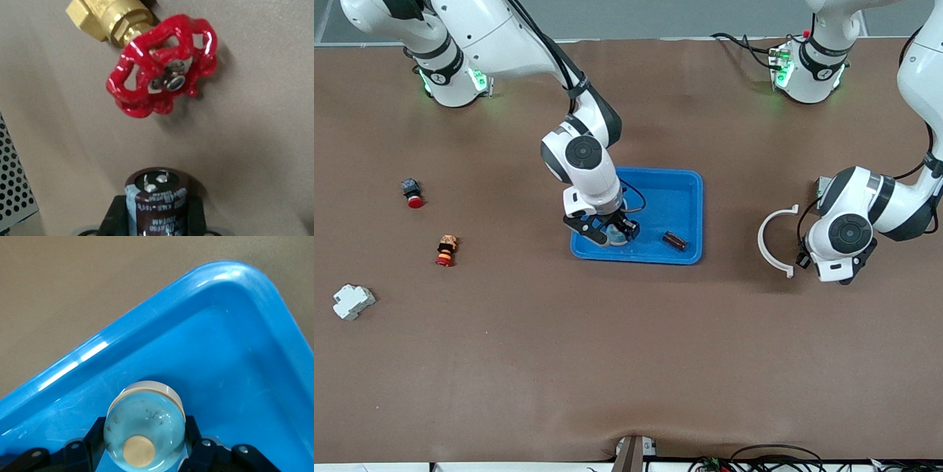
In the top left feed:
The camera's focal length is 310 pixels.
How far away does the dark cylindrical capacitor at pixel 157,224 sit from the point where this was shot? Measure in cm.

I'd estimate 13.8 cm.

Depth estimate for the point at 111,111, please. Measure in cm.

Close to 17.4 cm.

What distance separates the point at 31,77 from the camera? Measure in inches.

Roughly 7.6 in.

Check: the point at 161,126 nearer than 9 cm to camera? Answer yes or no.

no

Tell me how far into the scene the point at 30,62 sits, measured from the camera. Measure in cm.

It's roughly 19.2 cm from the lens.

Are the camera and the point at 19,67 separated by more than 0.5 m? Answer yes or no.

no

